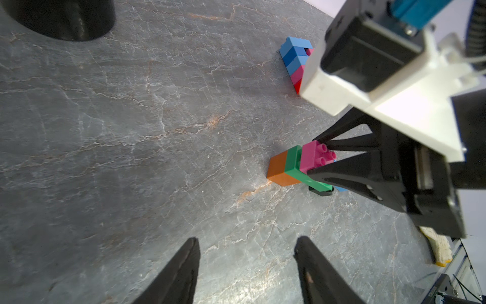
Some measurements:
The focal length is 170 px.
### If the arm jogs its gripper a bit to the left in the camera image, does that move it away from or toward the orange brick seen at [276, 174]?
away from

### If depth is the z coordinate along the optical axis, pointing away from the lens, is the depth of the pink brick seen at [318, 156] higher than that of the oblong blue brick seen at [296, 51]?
no

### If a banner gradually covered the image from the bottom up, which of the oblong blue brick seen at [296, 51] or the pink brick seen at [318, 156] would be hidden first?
the pink brick

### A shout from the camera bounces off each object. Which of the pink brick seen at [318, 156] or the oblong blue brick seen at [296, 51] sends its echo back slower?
the oblong blue brick

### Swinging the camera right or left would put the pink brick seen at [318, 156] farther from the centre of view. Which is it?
left

